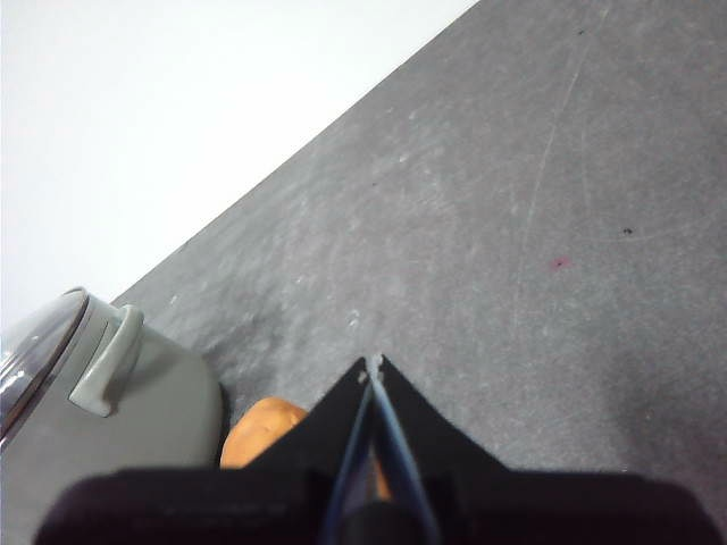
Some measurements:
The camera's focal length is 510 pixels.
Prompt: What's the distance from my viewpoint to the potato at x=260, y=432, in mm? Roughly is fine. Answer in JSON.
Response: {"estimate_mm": 263}

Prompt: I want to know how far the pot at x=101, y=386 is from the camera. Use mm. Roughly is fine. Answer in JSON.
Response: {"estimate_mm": 297}

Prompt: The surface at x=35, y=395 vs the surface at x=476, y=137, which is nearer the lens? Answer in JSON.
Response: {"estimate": "surface at x=35, y=395"}

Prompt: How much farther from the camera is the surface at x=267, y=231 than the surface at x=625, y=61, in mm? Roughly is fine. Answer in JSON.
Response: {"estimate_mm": 291}

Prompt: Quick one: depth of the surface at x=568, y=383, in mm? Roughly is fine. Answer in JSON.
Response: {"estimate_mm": 229}

